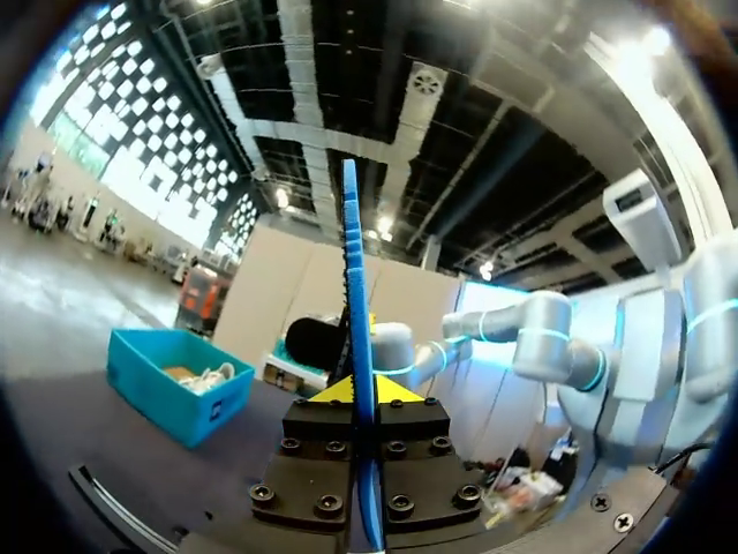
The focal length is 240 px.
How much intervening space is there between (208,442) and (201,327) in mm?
4052

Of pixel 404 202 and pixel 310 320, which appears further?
pixel 404 202

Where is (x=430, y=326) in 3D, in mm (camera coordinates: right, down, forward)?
(596, 405, 2211)

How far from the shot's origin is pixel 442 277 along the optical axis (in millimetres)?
2314

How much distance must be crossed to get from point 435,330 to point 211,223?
7.814 metres

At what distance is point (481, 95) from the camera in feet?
10.464

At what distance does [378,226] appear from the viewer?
7.702 meters

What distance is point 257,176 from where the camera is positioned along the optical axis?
23.136 ft

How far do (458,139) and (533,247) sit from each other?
12.548 feet

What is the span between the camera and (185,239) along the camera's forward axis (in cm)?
585.3

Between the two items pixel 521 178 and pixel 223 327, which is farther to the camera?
pixel 521 178

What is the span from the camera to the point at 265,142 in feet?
19.552

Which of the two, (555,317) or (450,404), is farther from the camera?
(450,404)

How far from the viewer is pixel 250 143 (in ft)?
18.685

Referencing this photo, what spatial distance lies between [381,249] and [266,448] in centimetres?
801.6

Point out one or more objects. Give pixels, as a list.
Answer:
- insole (354,324)

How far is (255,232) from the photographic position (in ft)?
8.815

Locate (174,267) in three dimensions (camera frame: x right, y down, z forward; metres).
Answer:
(-5.753, -0.466, 5.627)
